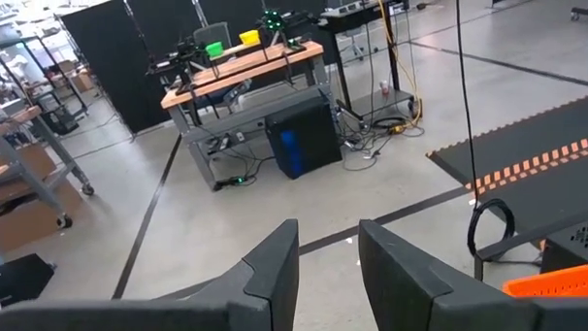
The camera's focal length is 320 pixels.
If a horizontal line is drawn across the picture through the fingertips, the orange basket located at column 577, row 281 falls below it.
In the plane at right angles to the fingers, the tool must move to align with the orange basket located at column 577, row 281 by 27.3 centimeters to the right and 15.4 centimeters down.
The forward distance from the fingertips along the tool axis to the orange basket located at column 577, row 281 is 16.7 centimeters.
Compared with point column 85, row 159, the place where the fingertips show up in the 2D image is lower.
